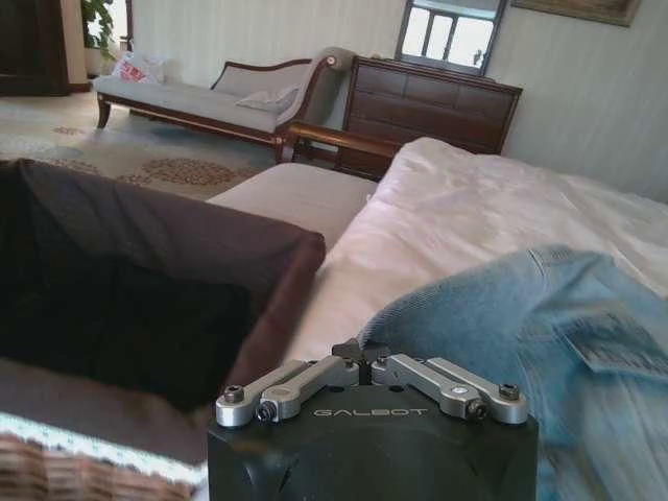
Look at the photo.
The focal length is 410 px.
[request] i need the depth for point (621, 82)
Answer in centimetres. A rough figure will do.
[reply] Approximately 297 centimetres.
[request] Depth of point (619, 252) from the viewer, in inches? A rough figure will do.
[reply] 29 inches, roughly.
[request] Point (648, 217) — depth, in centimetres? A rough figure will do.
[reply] The depth is 114 centimetres.
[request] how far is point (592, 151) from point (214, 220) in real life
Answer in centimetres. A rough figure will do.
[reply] That's roughly 351 centimetres.
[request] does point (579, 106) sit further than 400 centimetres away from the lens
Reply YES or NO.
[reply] NO
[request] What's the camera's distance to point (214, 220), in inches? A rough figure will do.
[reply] 20 inches or so.
